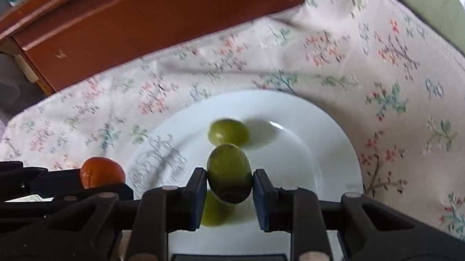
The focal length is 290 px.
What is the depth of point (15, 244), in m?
0.051
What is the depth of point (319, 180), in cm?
20.9
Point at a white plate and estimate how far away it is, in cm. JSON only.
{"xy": [300, 146], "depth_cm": 23.6}
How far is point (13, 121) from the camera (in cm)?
41.4
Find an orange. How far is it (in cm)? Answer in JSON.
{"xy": [100, 171], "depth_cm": 18.2}
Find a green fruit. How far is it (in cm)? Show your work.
Location: (224, 130)
Opposite edges: (208, 131), (249, 133)
Size in pixels = √((249 − 208)² + (133 − 131)²) = 41 px
Physical size ≈ 3.5 cm
Distance = focal length × physical size / size in pixels = 290 × 3.5 / 41 = 24.8 cm
